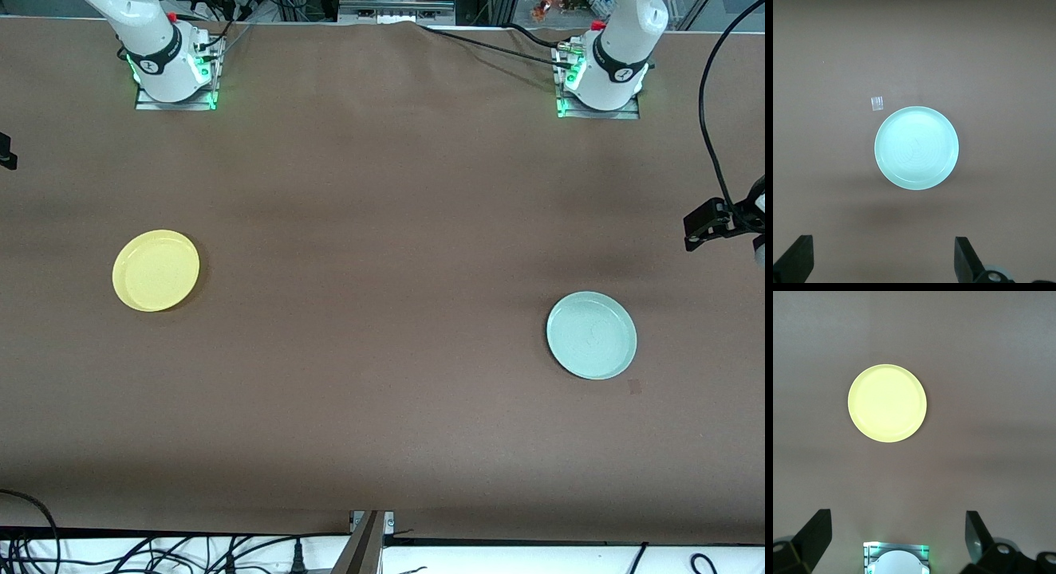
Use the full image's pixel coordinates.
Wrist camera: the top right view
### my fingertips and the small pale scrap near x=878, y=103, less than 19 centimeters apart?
No.

